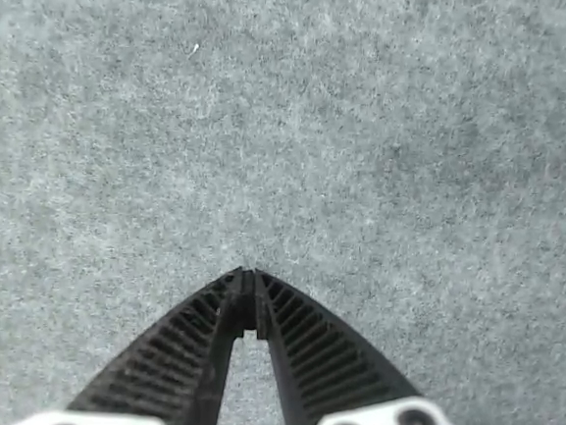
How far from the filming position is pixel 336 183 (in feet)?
0.622

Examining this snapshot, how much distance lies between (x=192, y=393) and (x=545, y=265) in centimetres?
16.9

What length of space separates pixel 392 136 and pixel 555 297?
0.335 ft

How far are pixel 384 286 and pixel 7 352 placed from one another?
189mm

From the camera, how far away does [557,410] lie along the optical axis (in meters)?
0.211

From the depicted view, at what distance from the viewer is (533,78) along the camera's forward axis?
0.173 meters

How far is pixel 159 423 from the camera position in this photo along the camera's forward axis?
76 millimetres

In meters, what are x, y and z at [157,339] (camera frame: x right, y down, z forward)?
(-0.028, 0.028, 0.100)

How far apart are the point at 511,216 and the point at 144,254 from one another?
0.161 m

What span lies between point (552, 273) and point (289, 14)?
0.155m

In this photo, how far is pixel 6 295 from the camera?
21.5cm

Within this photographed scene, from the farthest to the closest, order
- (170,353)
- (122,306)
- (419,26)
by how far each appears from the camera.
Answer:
(122,306) > (419,26) > (170,353)

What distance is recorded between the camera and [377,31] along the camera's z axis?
0.173m

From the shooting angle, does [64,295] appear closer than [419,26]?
No

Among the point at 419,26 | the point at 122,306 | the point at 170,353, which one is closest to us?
the point at 170,353

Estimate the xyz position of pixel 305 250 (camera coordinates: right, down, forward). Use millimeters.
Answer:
(10, 17, 198)

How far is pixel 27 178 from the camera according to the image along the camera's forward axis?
19.9 cm

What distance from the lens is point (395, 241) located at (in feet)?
0.638

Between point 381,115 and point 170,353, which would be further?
point 381,115

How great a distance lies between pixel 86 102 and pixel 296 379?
15.2cm

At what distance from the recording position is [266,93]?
18.2 centimetres

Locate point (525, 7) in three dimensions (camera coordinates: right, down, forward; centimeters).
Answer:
(9.0, -7.6, 16.7)
